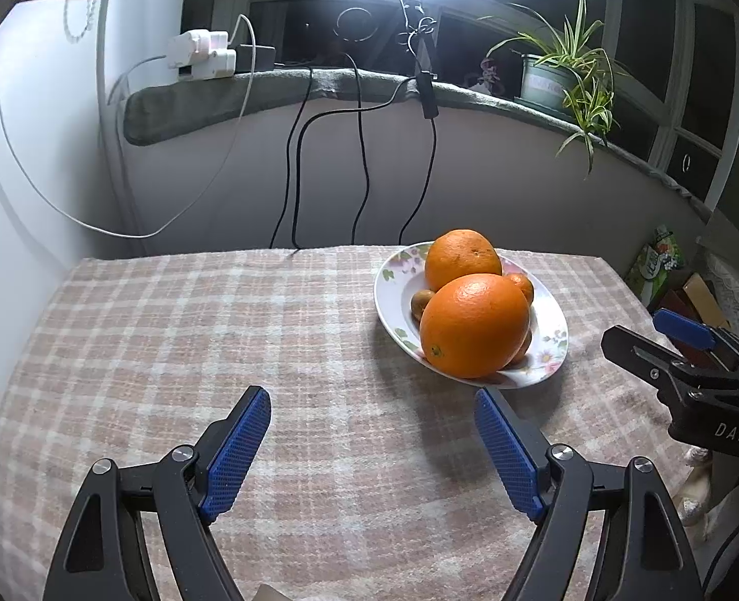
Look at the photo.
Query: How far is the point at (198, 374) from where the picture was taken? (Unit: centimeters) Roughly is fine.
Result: Maybe 21 centimeters.
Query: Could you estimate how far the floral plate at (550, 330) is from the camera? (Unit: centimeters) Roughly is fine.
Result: Somewhere near 25 centimeters.
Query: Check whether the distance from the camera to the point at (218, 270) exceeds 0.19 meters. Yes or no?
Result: Yes.
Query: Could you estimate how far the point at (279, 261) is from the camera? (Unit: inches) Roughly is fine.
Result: I'd estimate 12 inches.
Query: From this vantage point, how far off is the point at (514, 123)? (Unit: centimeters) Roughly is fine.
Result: Estimated at 39 centimeters.
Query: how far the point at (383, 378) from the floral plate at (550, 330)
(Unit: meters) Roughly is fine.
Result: About 0.16 meters apart.
